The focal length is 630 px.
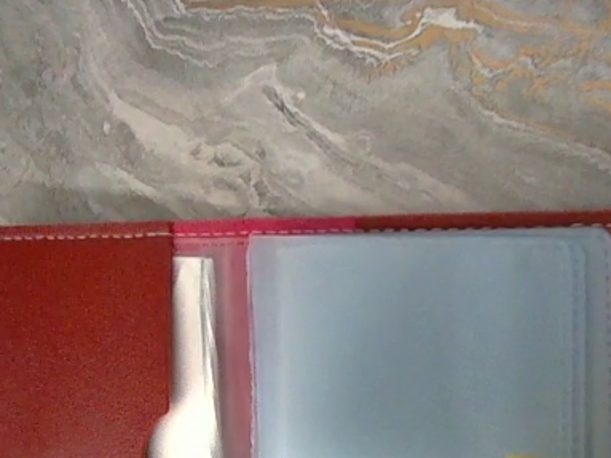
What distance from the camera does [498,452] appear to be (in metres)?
0.100

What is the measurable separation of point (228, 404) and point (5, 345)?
0.196ft

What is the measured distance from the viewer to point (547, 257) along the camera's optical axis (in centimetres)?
9.7

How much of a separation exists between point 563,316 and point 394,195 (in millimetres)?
39

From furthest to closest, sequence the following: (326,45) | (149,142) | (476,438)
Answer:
(149,142) > (326,45) > (476,438)

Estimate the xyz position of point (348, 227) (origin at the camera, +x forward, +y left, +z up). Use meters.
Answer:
(0.122, -0.008, 0.000)

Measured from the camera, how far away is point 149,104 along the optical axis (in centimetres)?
14.8

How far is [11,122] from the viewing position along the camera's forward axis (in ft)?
0.556

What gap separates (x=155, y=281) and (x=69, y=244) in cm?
2.3

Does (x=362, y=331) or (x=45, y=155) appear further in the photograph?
(x=45, y=155)

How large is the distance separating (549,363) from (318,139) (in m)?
0.062

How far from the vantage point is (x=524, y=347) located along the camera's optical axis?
98 mm

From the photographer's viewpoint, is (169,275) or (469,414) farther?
(169,275)

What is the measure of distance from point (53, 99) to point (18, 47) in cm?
1.9

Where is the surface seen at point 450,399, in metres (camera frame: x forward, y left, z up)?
(0.103, -0.024, -0.029)

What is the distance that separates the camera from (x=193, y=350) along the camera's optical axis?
13.3 cm

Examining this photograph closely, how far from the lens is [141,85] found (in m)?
0.148

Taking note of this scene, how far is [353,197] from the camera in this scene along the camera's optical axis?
12.4 cm

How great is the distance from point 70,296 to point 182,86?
5.4 cm

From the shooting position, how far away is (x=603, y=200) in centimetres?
10.3

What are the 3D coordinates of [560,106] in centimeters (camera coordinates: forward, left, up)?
(10.5, -4.4, 2.1)

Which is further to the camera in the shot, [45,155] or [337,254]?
[45,155]

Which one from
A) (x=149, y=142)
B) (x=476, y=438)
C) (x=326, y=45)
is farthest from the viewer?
(x=149, y=142)
